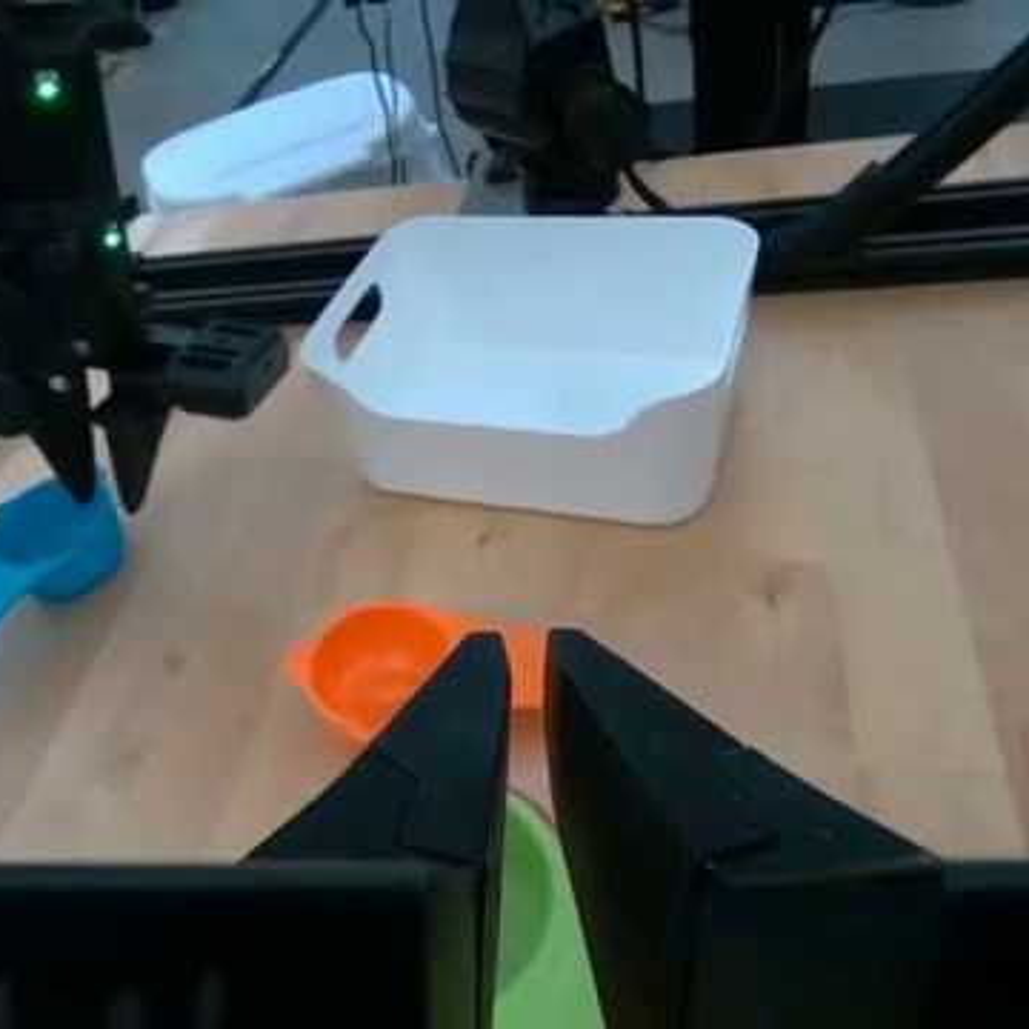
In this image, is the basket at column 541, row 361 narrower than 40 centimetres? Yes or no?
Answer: Yes.
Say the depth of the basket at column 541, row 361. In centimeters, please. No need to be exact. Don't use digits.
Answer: Fifty-two centimetres.
